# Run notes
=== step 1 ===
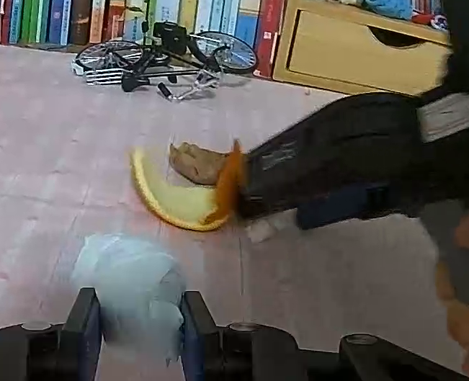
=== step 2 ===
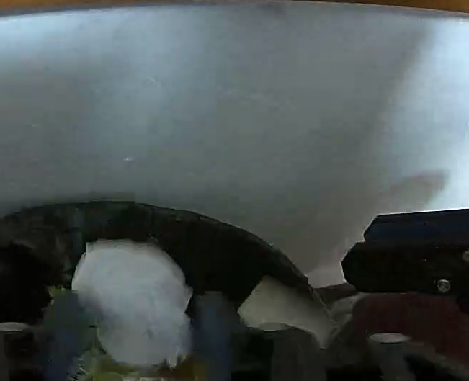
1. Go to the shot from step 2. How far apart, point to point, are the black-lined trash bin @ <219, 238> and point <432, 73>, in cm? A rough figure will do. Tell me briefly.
Straight line: 19 cm.
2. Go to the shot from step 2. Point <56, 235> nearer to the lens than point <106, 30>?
No
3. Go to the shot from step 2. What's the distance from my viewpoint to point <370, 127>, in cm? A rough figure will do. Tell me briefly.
Looks like 40 cm.
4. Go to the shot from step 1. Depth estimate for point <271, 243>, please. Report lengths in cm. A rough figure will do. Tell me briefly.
Point <271, 243> sits about 30 cm away.
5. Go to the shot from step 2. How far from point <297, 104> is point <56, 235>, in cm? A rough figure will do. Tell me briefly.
approx 19 cm
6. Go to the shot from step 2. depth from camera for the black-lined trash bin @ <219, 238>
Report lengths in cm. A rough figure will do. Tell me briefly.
38 cm or so.
